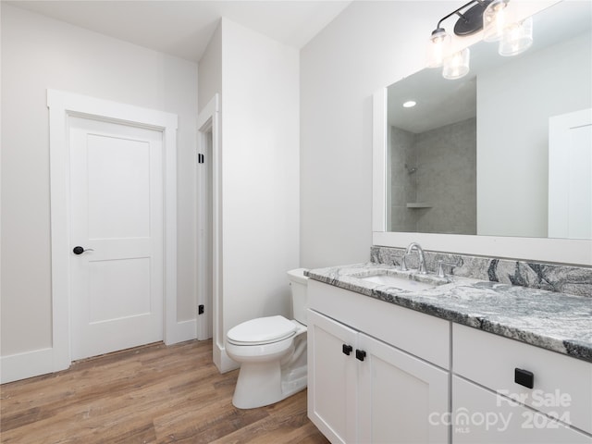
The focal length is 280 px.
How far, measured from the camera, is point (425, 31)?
4.77 feet

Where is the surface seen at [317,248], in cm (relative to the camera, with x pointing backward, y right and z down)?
(-226, 18, 21)

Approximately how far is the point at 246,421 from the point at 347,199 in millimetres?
1479

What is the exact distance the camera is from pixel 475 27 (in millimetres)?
1241

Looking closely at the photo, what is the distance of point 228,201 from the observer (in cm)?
210

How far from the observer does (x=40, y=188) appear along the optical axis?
80.5 inches

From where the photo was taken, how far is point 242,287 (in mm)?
2170

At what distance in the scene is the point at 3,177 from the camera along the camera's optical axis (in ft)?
6.33

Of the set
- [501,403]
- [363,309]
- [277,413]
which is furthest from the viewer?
[277,413]

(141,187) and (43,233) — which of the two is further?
(141,187)

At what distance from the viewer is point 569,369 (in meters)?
0.60

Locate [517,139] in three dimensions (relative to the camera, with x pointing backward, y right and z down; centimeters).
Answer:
(-114, 91, -34)

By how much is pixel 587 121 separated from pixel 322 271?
1.16 m

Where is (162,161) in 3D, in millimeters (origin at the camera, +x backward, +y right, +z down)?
(-2568, -1232, -558)

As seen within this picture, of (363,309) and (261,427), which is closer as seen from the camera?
(363,309)

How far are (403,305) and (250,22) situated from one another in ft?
7.50

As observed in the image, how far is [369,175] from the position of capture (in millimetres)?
1790

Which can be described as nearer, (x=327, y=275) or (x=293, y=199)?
(x=327, y=275)

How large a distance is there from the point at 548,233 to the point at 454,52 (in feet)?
3.02

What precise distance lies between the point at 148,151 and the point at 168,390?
6.40 feet

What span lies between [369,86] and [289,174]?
95 centimetres

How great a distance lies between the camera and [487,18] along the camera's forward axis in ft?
3.87

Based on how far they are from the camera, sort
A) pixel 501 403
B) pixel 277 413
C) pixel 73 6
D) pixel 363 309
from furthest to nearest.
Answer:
pixel 73 6 → pixel 277 413 → pixel 363 309 → pixel 501 403
